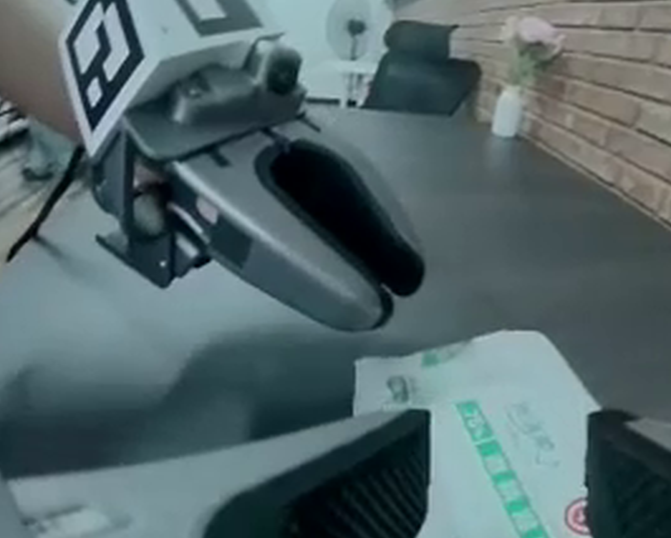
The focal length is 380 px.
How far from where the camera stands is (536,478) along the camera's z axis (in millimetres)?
132

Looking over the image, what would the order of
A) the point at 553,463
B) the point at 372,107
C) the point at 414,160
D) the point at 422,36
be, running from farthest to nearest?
the point at 372,107 > the point at 422,36 > the point at 414,160 > the point at 553,463

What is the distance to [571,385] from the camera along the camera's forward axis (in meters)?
0.170

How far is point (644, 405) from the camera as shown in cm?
19.3

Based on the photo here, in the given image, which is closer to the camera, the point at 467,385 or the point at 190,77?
the point at 190,77

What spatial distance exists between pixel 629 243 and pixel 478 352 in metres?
0.349

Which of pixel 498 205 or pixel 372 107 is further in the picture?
pixel 372 107

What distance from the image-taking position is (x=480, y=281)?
332mm

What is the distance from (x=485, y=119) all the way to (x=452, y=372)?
1.252 m

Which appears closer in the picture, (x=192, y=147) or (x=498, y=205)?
(x=192, y=147)

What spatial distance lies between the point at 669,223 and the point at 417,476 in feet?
1.936

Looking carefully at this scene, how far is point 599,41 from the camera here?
55.6 cm

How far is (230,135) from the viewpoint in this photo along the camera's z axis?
17.1cm

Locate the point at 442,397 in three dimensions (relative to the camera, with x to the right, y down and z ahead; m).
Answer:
(0.048, 0.063, 0.177)

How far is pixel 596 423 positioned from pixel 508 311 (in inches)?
8.64

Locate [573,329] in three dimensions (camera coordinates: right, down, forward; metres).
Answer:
(0.186, 0.055, 0.265)

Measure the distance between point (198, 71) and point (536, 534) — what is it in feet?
0.750

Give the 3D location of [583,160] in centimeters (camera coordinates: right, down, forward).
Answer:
(50.2, -22.7, 64.9)

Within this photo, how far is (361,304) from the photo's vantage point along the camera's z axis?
0.156m

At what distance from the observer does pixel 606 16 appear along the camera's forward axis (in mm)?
522

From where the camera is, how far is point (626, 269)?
33.4cm

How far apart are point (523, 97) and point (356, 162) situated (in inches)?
37.81

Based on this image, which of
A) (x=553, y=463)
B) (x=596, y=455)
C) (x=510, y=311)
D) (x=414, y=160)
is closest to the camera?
(x=596, y=455)
